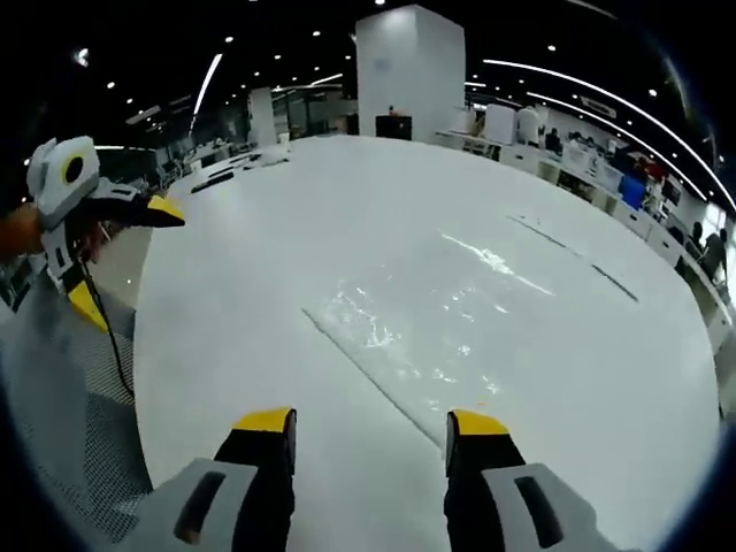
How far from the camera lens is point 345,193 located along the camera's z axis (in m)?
0.433

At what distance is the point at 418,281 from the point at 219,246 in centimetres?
28.8

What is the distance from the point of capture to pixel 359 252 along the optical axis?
28.0 cm

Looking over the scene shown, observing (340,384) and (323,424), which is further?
(340,384)

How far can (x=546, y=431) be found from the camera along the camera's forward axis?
11.8cm

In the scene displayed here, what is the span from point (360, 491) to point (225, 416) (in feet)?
0.346

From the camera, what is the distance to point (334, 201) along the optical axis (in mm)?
403

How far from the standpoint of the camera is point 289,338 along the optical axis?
0.624 feet

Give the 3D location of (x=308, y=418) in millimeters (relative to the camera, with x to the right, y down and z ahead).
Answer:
(-40, 82, 141)

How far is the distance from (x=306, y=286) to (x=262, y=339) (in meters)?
0.072

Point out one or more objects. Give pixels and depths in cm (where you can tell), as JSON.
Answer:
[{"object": "clear resealable bag", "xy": [431, 316]}, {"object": "white table", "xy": [230, 276], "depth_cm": 25.5}]

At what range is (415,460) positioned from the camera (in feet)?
0.393

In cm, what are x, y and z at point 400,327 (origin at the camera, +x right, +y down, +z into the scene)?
(2.6, 2.7, 19.8)

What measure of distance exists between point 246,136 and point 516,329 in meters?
6.128

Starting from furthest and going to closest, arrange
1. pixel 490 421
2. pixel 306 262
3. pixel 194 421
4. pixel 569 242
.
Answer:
pixel 569 242, pixel 306 262, pixel 194 421, pixel 490 421

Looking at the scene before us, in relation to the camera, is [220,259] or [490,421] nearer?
[490,421]

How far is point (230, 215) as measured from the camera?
39.7 centimetres

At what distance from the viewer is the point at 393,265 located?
0.261 metres
